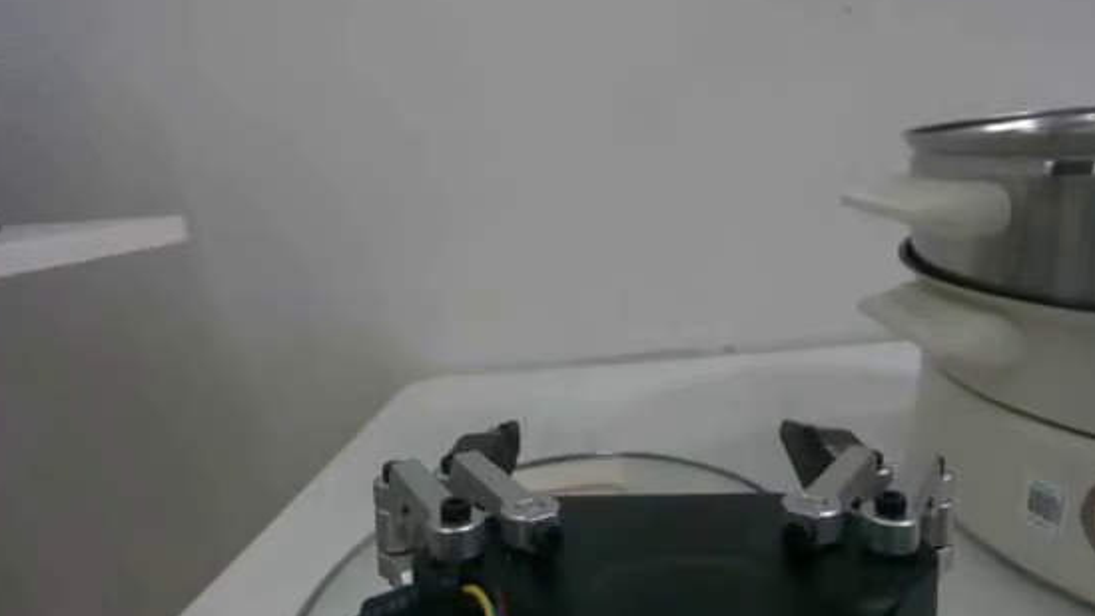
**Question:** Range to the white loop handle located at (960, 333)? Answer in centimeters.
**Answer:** ~30.6 cm.

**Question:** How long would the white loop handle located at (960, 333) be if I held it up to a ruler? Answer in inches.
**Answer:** ~3.3 in.

